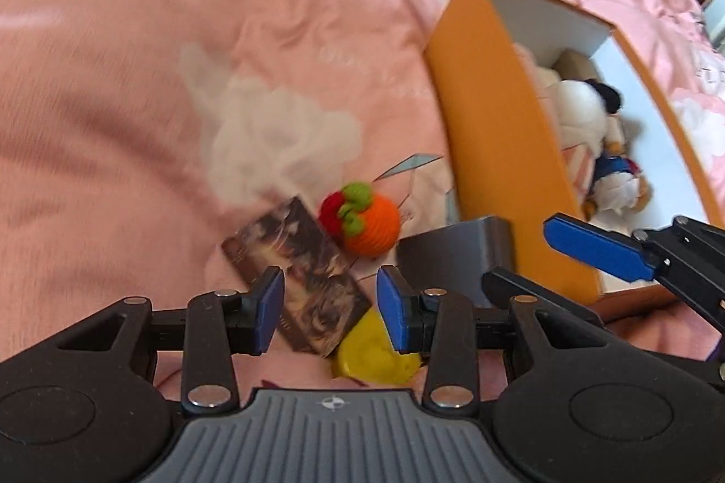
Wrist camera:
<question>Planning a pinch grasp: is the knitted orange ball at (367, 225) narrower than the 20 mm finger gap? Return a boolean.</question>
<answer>False</answer>
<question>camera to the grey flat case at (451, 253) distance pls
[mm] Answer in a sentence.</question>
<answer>Looking through the camera, the grey flat case at (451, 253) is about 240 mm away.</answer>
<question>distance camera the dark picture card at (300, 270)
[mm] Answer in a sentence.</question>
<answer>The depth of the dark picture card at (300, 270) is 234 mm.</answer>
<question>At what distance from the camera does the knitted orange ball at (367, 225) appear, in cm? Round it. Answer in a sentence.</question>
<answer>In this image, the depth of the knitted orange ball at (367, 225) is roughly 25 cm.</answer>
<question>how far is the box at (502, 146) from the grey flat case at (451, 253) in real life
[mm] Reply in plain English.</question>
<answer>Straight-line distance, the grey flat case at (451, 253) to the box at (502, 146): 83 mm.</answer>
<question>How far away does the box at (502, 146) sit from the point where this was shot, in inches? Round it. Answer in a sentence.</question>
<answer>Measured from the camera, the box at (502, 146) is 10 in away.</answer>
